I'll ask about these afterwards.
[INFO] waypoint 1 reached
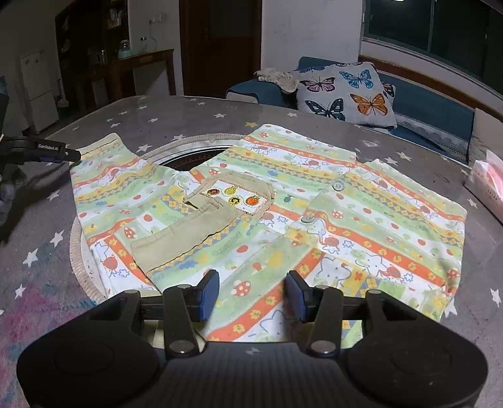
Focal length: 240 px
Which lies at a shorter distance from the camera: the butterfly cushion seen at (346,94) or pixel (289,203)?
Pixel (289,203)

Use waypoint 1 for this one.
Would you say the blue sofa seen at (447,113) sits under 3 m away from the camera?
Yes

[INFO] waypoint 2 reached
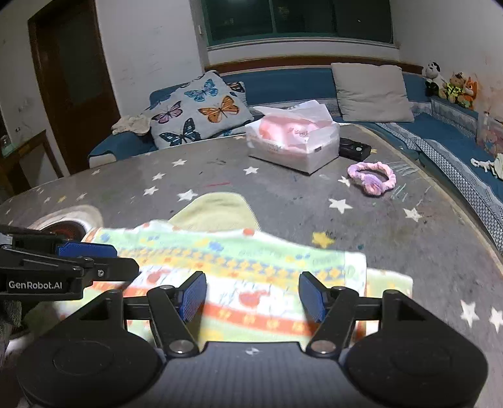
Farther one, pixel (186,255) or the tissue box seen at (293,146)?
The tissue box seen at (293,146)

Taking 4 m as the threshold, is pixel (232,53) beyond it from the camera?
No

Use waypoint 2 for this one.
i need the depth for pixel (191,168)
0.387 m

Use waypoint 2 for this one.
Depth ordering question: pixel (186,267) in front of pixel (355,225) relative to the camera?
Yes

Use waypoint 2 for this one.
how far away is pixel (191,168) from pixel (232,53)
2.035 m

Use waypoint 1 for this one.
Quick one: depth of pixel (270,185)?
0.266 m

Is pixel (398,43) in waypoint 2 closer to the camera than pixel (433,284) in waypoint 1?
No

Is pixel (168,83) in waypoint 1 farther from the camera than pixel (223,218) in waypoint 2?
Yes

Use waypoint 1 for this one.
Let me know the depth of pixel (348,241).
0.201 m

